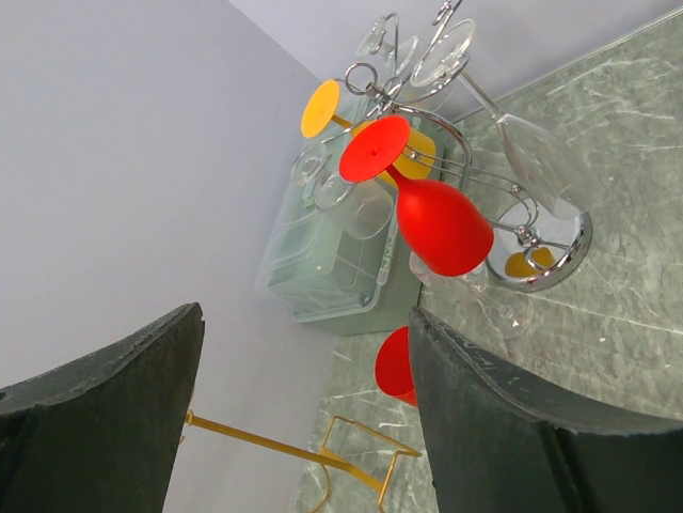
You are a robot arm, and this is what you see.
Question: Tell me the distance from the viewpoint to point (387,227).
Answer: Somewhere near 73.8 cm.

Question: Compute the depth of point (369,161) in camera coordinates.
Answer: It's roughly 41.1 cm from the lens.

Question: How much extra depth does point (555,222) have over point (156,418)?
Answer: Looks like 52.6 cm.

